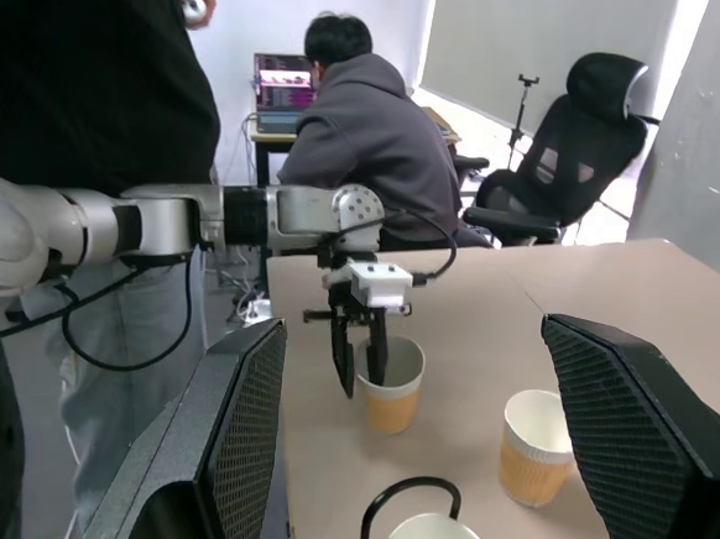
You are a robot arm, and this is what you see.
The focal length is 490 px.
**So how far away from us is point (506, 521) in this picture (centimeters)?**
The depth is 41.2 cm.

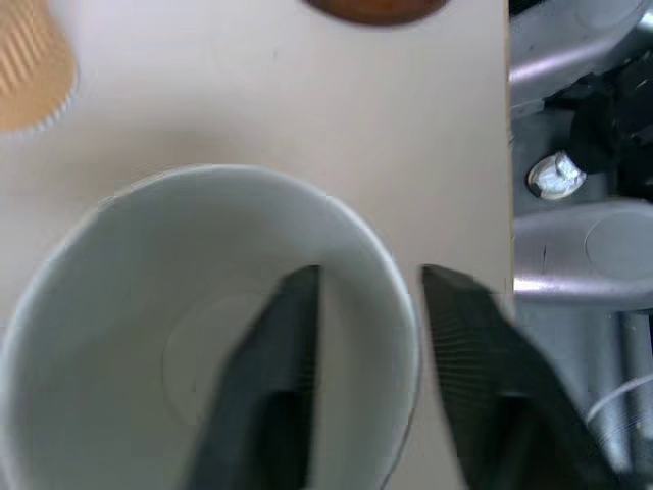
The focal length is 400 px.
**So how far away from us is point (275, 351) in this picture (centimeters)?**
The depth is 6.5 cm.

